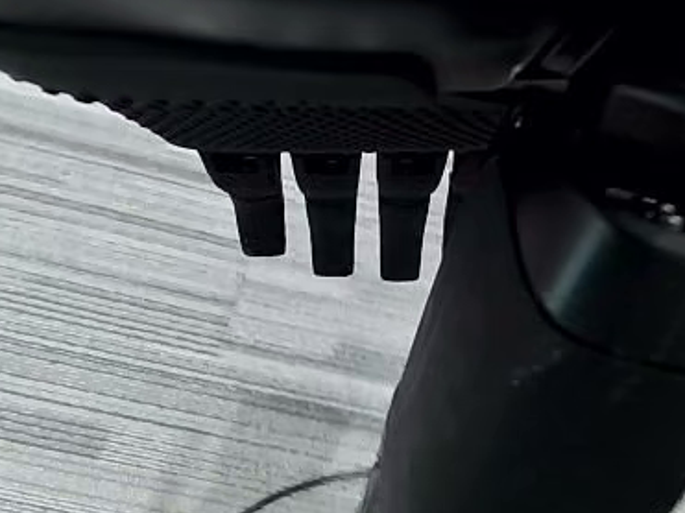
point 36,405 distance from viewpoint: 0.52 m
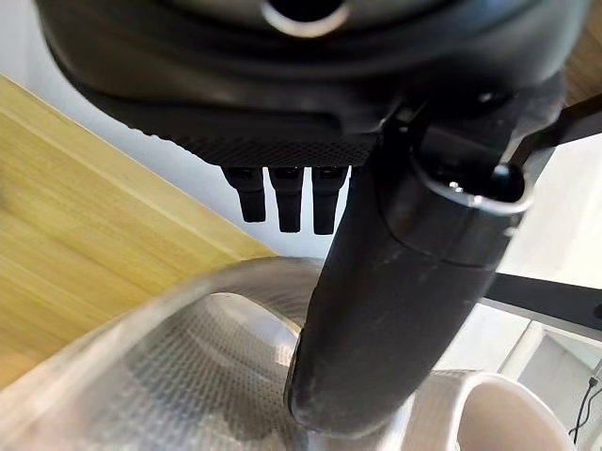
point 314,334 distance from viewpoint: 0.08 m
